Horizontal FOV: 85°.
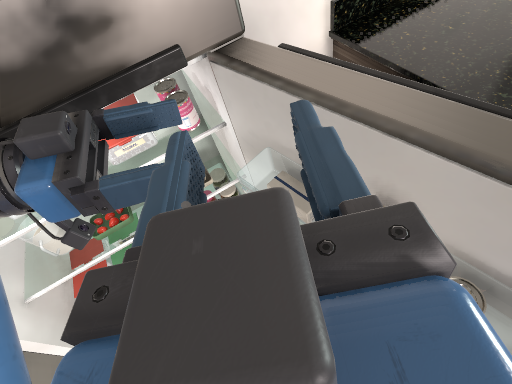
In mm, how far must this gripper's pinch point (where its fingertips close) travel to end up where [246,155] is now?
550

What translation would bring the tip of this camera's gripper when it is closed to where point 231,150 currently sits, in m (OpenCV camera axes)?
(-0.086, -0.127, 0.897)

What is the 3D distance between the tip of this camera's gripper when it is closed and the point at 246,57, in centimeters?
36.3

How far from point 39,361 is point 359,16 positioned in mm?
1947

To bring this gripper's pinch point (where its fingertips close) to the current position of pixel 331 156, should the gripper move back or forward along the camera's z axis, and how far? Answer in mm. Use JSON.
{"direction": "back", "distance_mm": 49}

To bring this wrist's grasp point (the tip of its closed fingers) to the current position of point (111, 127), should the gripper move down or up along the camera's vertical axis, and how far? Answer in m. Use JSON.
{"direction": "up", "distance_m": 0.037}

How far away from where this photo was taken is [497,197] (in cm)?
27.4

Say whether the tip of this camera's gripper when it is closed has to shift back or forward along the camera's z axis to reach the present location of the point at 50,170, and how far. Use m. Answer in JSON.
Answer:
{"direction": "forward", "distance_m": 0.067}

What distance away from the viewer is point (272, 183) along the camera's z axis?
0.553 meters

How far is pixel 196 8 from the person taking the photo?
1.364ft

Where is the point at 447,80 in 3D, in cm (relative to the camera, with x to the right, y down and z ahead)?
(51.0, -29.7, 73.9)

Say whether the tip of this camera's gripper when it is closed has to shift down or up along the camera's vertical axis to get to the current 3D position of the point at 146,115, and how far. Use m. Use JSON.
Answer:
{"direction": "up", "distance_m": 0.050}

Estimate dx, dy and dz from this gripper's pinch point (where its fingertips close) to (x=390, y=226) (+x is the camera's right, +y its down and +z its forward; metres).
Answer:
(0.040, 0.039, -0.086)

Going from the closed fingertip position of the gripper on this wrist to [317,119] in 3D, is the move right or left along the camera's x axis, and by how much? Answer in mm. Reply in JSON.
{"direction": "right", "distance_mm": 35}

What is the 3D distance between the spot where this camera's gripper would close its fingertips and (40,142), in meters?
0.177

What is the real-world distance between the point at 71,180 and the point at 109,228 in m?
0.923

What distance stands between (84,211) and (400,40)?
1019 millimetres

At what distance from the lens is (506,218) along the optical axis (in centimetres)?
28.3

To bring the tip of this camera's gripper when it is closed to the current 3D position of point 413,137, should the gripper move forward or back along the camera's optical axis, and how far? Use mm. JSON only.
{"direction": "forward", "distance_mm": 151}

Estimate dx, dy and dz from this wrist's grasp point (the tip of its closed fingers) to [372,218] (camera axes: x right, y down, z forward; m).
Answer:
(0.037, 0.037, -0.084)
